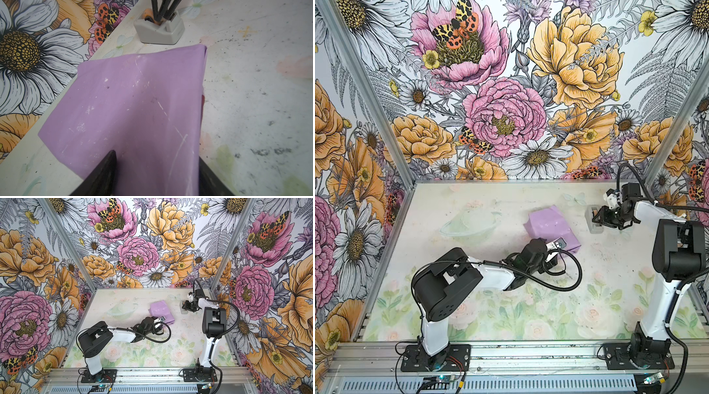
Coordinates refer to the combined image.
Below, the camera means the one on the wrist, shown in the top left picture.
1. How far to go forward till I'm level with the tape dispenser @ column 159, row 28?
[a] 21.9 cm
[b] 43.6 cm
a
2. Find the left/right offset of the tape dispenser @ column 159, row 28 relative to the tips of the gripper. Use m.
Right 0.018 m.
